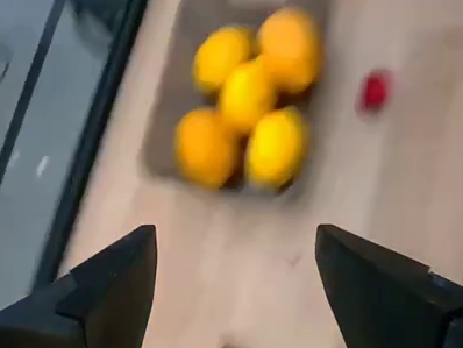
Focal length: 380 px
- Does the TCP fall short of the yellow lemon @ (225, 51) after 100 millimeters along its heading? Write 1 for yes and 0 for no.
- 1
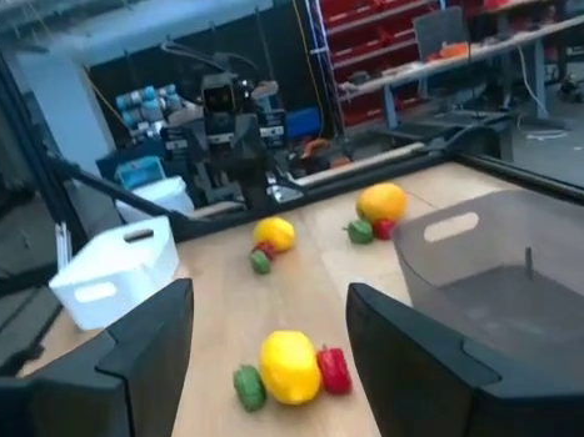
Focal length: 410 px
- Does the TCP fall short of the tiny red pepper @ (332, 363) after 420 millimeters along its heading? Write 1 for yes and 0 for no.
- 0
